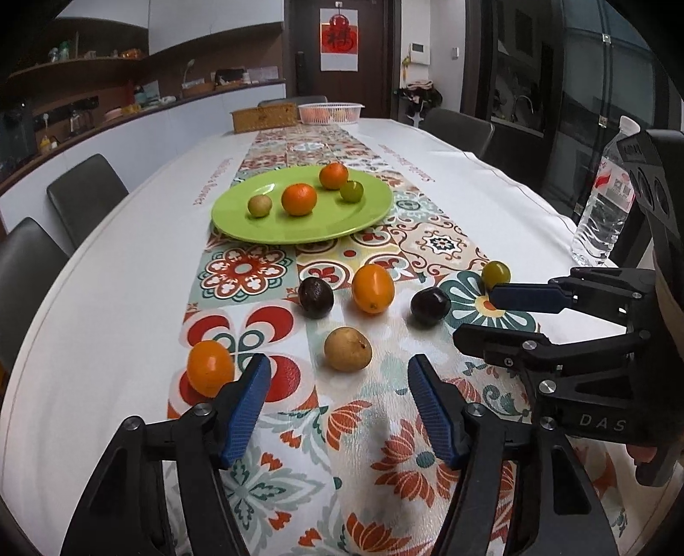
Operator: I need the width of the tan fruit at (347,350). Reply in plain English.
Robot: I'd say 2.6 centimetres.
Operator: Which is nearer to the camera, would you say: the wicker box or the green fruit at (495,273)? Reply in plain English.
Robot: It's the green fruit.
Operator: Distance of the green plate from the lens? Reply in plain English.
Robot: About 28.7 centimetres from the camera.
